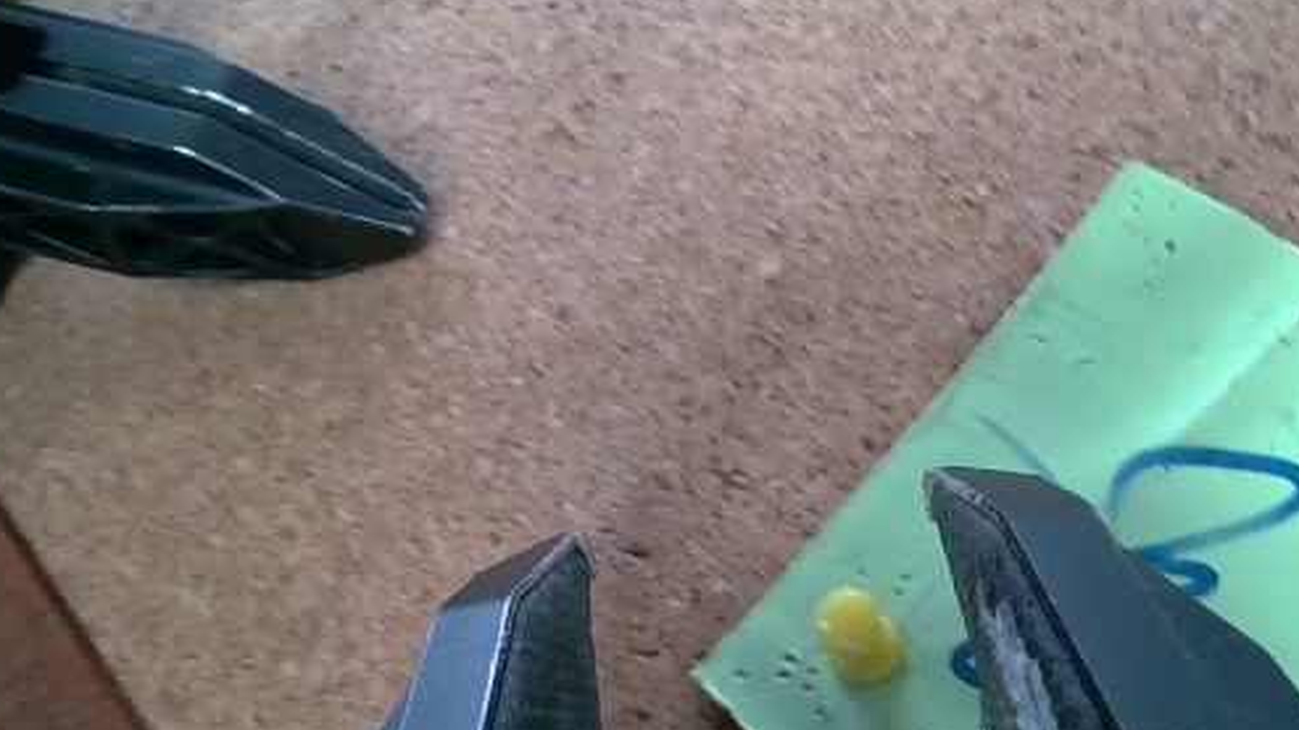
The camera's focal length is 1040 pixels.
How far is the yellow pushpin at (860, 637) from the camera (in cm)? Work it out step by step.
Physical size ≈ 1.1 cm
Endpoints: (836, 589), (882, 681)
Apparent size = √((882 − 836)² + (681 − 589)²) = 103 px
Depth = focal length × physical size ÷ apparent size = 1040 × 1.1 ÷ 103 = 11.1 cm
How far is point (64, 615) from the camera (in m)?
0.138
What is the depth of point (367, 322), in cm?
14.9
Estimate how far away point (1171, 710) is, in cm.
6.6
